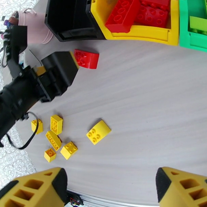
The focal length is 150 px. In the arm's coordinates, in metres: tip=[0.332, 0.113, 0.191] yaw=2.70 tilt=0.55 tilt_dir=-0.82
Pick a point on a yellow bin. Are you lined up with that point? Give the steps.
Yellow bin: at (138, 32)
Spot straight below the gripper: (165, 107)
Offset right in the picture ≈ -0.036 m
Offset up in the picture ≈ 0.120 m
Picture right, in the arm's axes = (cos(yaw), sin(yaw)) = (cos(2.70), sin(2.70)) = (-0.904, 0.427)
Picture up, in the arm's axes = (-sin(yaw), cos(yaw)) = (-0.427, -0.904)
Move = offset right × picture right + offset up × picture up = -0.036 × (-0.904, 0.427) + 0.120 × (-0.427, -0.904) = (-0.019, -0.124) m
Goal = tip + move = (0.332, 0.113) + (-0.019, -0.124) = (0.313, -0.011) m
Distance to move = √((-0.019)² + (-0.124)²) = 0.125 m
Lined up (within 0.02 m)? 0.125 ≥ 0.02, so no
